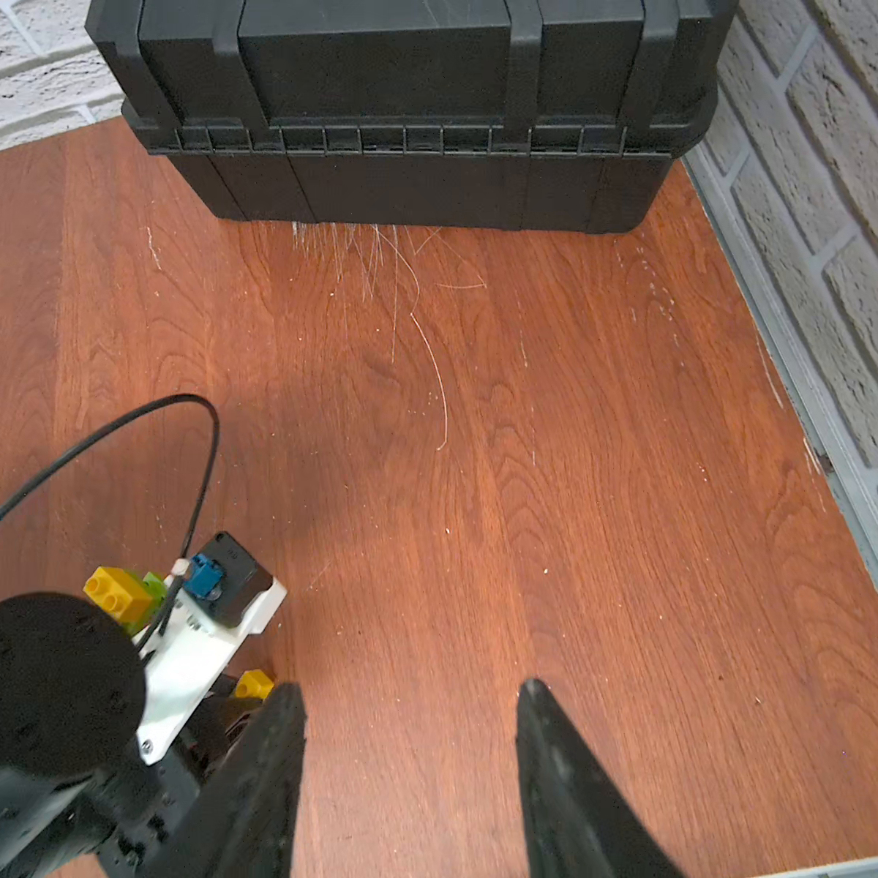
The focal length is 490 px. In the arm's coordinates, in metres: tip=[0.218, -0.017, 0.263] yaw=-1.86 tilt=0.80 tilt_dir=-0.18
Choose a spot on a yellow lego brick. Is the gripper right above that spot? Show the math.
Yellow lego brick: at (107, 580)
Going straight down, the gripper lands at: (457, 639)
Gap right in the picture ~ -0.184 m
Gap up in the picture ~ 0.030 m
Picture right, in the arm's axes = (cos(yaw), sin(yaw)) = (cos(-1.86), sin(-1.86)) = (-0.285, -0.958)
Picture up, in the arm's axes = (-sin(yaw), cos(yaw)) = (0.958, -0.285)
Move = gap right * picture right + gap up * picture up = -0.184 * (-0.285, -0.958) + 0.030 * (0.958, -0.285) = (0.081, 0.168) m
Target = tip + move = (0.218, -0.017) + (0.081, 0.168) = (0.299, 0.151) m
Length of the move = sqrt(0.081**2 + 0.168**2) = 0.187 m
Lined up (within 0.02 m)? 0.187 >= 0.02, so no
